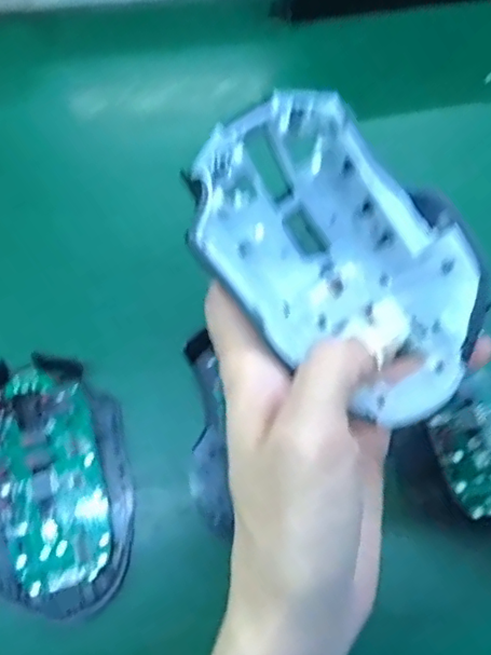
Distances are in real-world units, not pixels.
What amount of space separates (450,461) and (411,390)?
0.093 meters

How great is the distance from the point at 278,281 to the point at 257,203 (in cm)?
2.9

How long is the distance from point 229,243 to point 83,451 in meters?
0.128

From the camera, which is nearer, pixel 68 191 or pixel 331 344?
pixel 331 344

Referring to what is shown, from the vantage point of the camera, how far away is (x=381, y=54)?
14.33 inches

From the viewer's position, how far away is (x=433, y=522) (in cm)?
32.3

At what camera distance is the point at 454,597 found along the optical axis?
31.0cm

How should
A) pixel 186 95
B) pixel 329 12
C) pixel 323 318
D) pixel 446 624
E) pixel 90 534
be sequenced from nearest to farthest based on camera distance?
pixel 323 318 → pixel 90 534 → pixel 446 624 → pixel 329 12 → pixel 186 95

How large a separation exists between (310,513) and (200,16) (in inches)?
12.74

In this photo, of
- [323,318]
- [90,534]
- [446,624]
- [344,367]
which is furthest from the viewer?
[446,624]

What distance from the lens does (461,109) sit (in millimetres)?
364

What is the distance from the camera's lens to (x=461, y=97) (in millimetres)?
364

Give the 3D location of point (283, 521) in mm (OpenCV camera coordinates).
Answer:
(11, 54, 167)

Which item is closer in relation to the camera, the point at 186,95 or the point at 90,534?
the point at 90,534

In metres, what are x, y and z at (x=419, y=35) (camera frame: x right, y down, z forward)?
(0.101, -0.170, 0.360)

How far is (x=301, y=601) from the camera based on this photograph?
16.4 cm

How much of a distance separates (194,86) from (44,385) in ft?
0.727

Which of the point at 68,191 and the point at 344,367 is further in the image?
the point at 68,191

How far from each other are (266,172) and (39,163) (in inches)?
9.05

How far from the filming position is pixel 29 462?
273mm

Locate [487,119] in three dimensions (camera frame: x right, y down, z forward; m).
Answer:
(0.142, -0.122, 0.362)

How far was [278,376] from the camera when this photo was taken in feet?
0.635

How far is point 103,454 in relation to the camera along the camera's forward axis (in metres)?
0.282
